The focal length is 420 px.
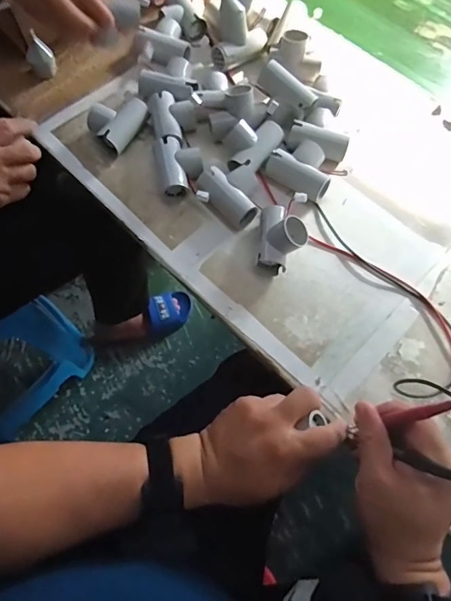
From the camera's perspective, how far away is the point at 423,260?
0.49 m

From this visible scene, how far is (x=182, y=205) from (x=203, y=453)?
0.29 metres

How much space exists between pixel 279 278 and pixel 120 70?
1.312ft

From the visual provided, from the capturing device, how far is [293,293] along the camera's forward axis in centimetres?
46.6

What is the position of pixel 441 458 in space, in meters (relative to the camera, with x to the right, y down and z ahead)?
(0.162, 0.118, 0.313)

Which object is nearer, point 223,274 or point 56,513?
point 56,513

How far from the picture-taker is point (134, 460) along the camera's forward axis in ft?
1.20

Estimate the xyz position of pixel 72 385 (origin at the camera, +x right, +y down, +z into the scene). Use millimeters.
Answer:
(-417, 230, 1147)

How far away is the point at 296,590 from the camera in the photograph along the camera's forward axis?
14.07 inches

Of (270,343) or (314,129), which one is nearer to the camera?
(270,343)

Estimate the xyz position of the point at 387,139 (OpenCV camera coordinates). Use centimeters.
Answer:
(21.4, -21.2, 55.2)

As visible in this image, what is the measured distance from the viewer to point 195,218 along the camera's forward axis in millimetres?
502

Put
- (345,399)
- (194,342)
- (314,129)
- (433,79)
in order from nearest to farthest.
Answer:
(345,399) → (314,129) → (433,79) → (194,342)

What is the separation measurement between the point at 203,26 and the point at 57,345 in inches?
30.11

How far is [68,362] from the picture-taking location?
106.6 centimetres

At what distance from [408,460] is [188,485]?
0.601ft

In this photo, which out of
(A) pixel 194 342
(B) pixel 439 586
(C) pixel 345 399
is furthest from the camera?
(A) pixel 194 342

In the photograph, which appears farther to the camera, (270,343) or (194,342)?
(194,342)

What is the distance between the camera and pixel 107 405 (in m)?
1.14

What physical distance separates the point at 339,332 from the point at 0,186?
422 millimetres

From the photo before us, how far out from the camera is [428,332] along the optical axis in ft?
1.47

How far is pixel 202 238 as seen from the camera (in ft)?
1.60

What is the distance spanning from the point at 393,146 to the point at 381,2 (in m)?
0.34
